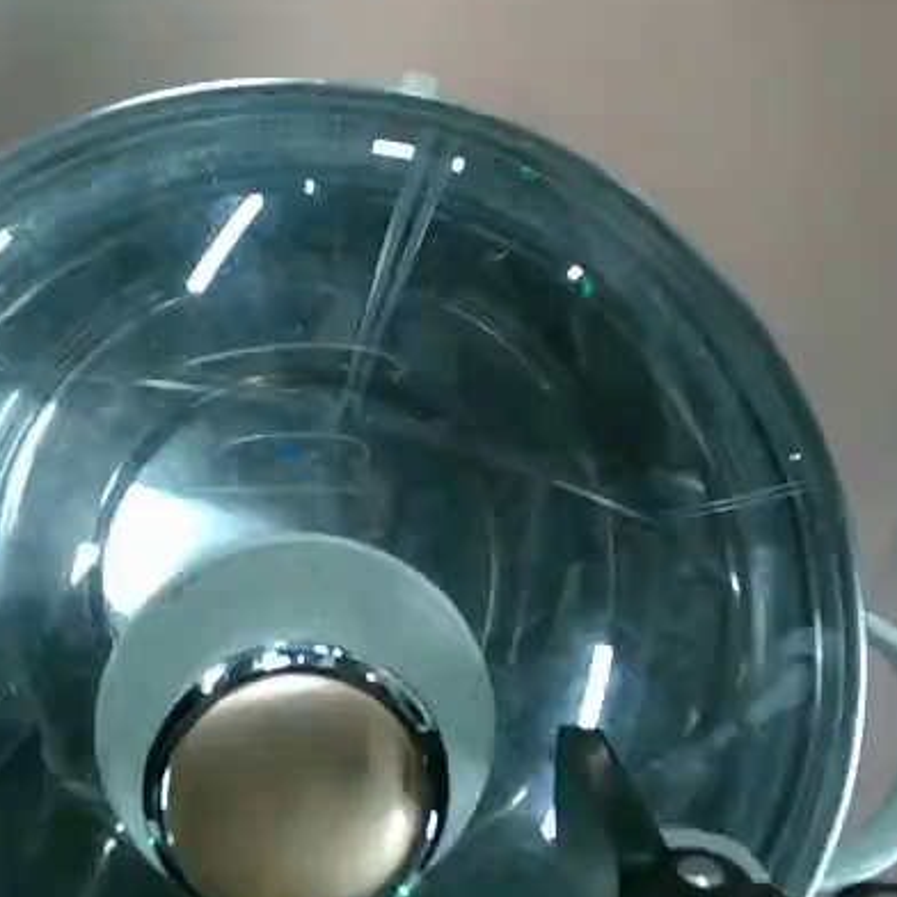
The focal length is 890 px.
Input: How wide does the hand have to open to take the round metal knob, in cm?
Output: 3.8 centimeters
